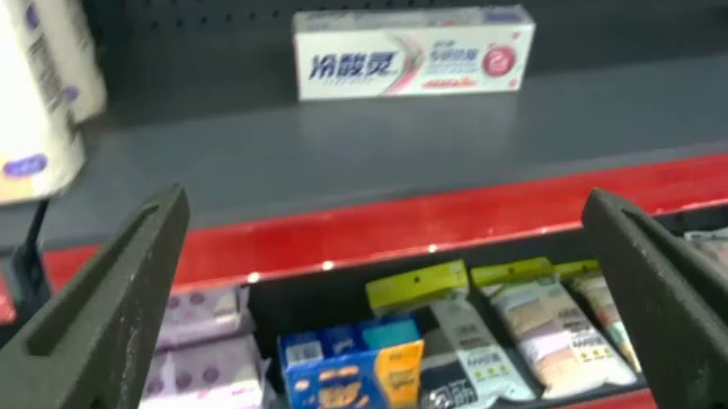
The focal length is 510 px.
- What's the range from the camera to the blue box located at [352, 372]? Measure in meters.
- Approximately 0.580 metres.
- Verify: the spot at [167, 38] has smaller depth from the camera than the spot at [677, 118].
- No.
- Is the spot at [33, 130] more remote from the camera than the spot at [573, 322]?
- No.
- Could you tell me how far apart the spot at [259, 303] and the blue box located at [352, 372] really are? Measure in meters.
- Approximately 0.269 metres.
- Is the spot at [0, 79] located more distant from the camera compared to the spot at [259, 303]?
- No.
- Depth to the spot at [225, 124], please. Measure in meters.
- Approximately 0.418 metres.
